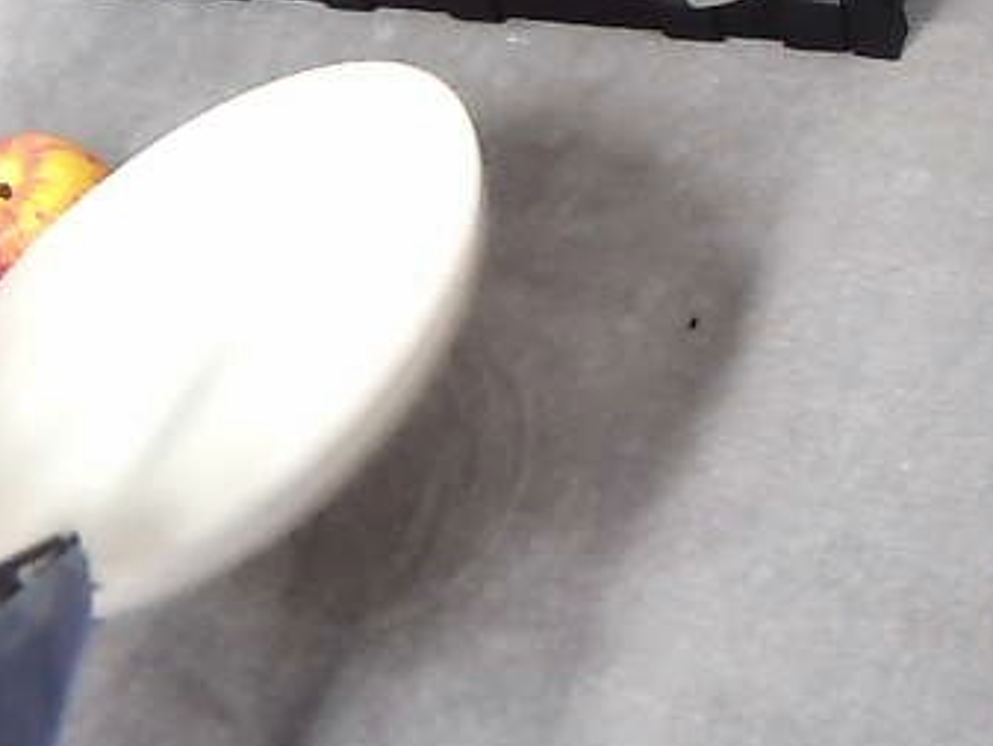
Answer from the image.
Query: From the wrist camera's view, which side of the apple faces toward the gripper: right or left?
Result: Right.
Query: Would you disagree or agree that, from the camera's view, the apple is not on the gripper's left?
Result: Disagree.
